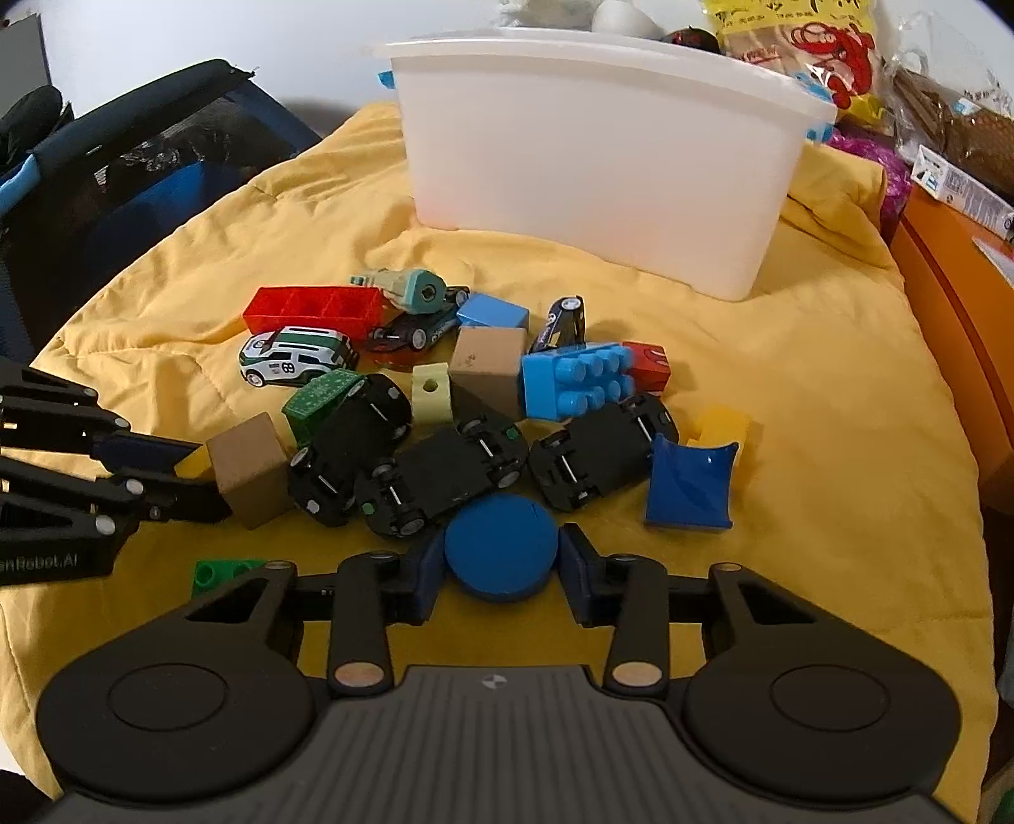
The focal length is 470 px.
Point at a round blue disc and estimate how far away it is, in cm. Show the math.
Location: (501, 542)
Edge pixels: (501, 494), (501, 601)
Apparent span = 601 - 494 = 107 px
Actual span ≈ 3.3 cm
Distance from the camera = focal length × actual span / apparent span = 470 × 3.3 / 107 = 14.5 cm
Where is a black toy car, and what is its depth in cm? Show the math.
Location: (452, 468)
Edge pixels: (364, 513), (521, 434)
Apparent span = √((521 - 364)² + (513 - 434)²) = 176 px
Actual span ≈ 6.5 cm
Distance from the camera = focal length × actual span / apparent span = 470 × 6.5 / 176 = 17.4 cm
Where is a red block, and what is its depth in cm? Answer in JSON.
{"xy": [649, 370], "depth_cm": 19.8}
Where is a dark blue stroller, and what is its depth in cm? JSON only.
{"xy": [125, 210], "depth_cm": 47.1}
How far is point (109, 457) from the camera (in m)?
0.147
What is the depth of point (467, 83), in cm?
22.0
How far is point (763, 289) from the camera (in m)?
0.272
